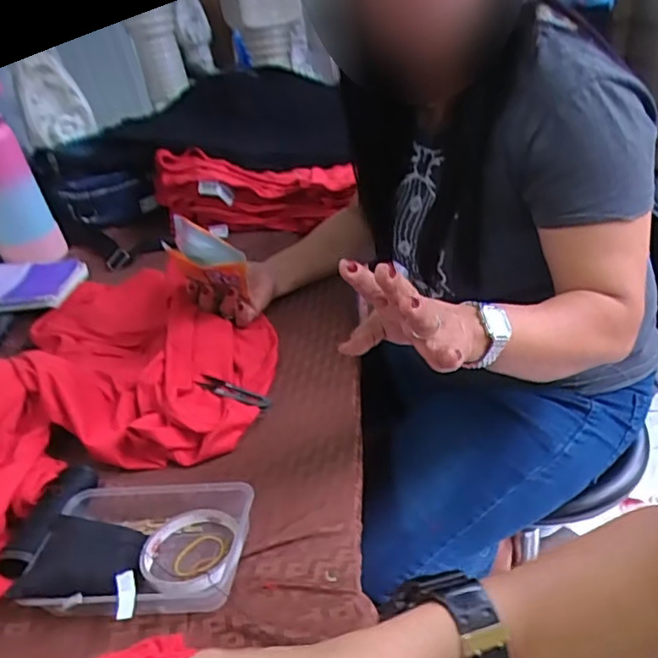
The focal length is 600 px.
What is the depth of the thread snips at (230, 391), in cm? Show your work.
Opposite edges: (200, 380), (270, 406)
True size ≈ 8.7 cm
Apparent size = √((270 − 200)² + (406 − 380)²) = 75 px
Depth = focal length × true size ÷ apparent size = 600 × 8.7 ÷ 75 = 69.6 cm
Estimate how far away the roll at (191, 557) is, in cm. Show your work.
Opposite edges: (142, 552), (241, 552)
True size ≈ 8.6 cm
Apparent size = 241 − 142 = 99 px
Depth = focal length × true size ÷ apparent size = 600 × 8.6 ÷ 99 = 52.1 cm
